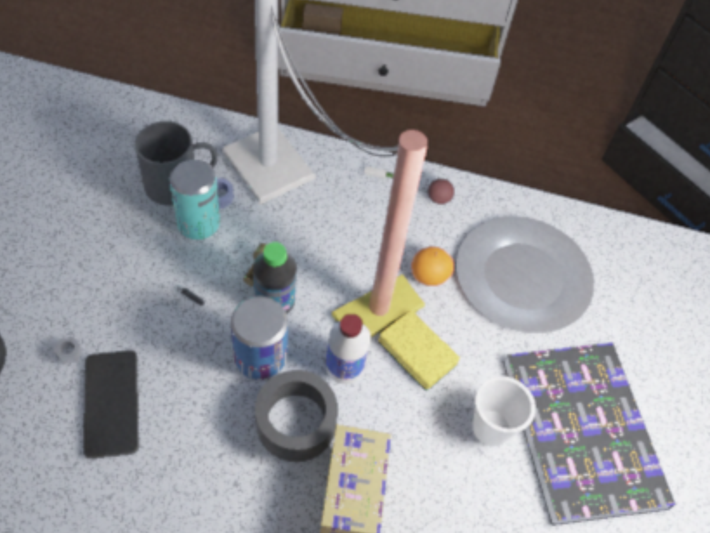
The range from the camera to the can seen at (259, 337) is 106cm.
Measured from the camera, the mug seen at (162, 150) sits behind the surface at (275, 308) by 22cm.
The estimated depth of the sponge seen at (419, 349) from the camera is 117cm.
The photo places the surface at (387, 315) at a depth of 121cm.
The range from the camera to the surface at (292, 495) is 107cm.
